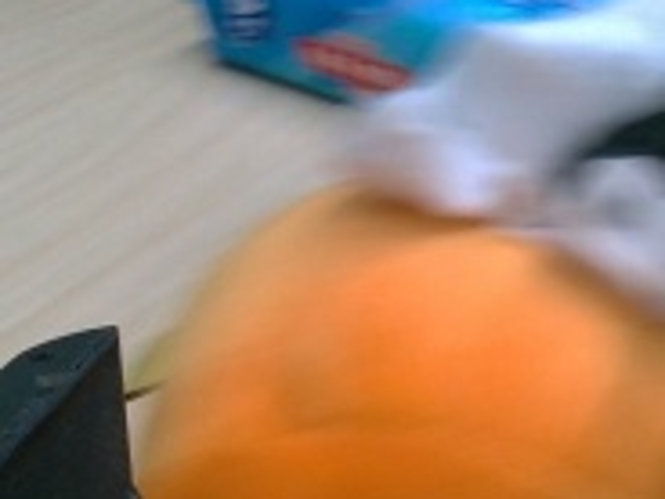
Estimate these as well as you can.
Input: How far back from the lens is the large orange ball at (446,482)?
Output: 0.098 metres
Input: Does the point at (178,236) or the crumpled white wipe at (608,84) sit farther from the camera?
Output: the point at (178,236)
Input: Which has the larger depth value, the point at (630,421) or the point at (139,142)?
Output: the point at (139,142)
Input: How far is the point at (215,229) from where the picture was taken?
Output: 0.299 metres
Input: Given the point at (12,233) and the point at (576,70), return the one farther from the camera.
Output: the point at (12,233)
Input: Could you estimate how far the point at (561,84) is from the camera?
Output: 0.119 metres
